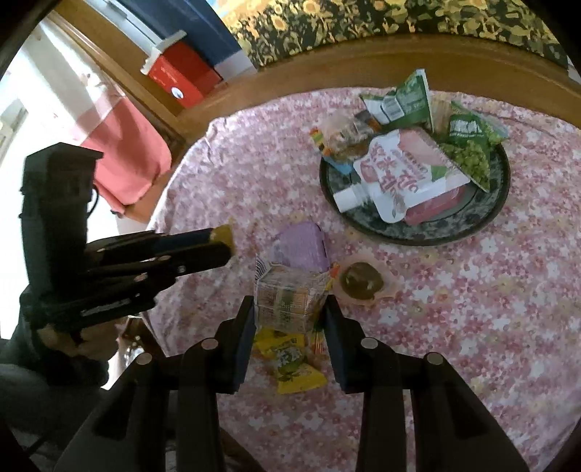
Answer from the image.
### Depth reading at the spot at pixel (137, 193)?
about 679 millimeters

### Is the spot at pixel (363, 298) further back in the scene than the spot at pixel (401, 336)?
yes

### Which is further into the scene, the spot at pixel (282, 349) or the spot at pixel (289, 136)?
the spot at pixel (289, 136)

